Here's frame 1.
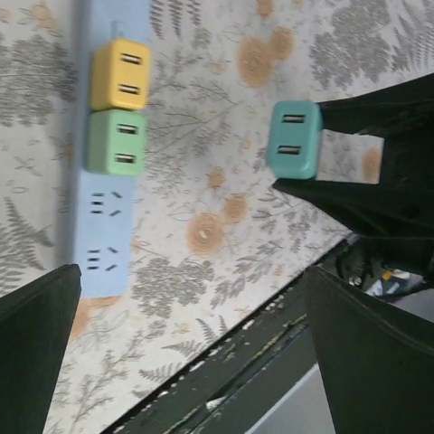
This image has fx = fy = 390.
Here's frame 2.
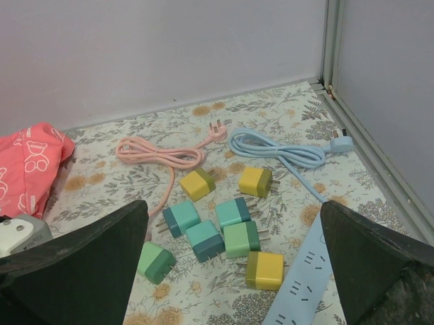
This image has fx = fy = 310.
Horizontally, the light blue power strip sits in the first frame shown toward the left.
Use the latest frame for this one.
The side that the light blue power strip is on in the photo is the right.
